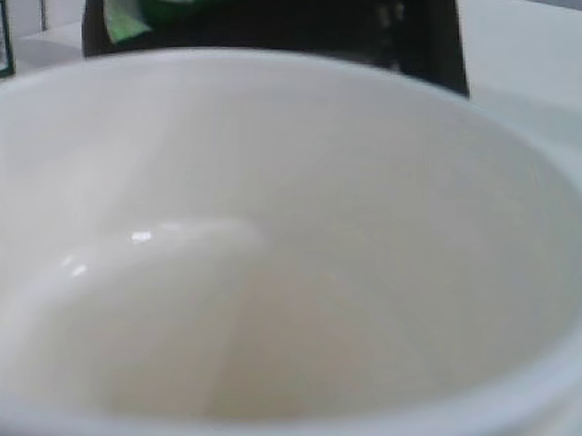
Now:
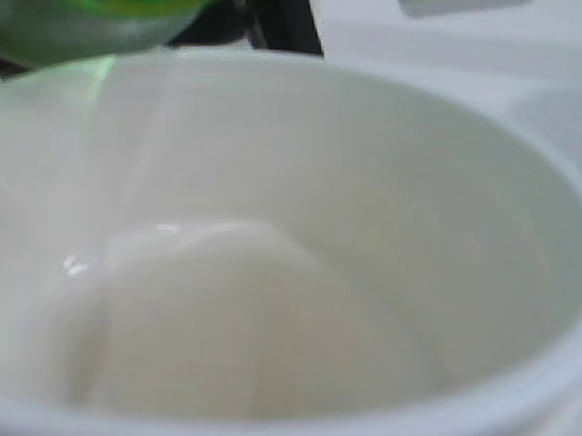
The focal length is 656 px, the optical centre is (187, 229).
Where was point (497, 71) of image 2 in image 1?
out of view
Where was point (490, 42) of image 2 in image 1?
out of view
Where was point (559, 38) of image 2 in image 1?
out of view
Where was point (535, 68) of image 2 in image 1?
out of view
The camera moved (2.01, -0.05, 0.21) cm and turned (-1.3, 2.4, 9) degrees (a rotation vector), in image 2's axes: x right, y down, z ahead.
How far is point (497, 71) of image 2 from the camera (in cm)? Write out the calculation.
Same point in image 1: out of view, so can't triangulate
Depth by eye: about 35.4 cm
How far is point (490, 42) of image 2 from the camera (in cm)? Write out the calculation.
Same point in image 1: out of view, so can't triangulate
Depth by eye: about 38.6 cm
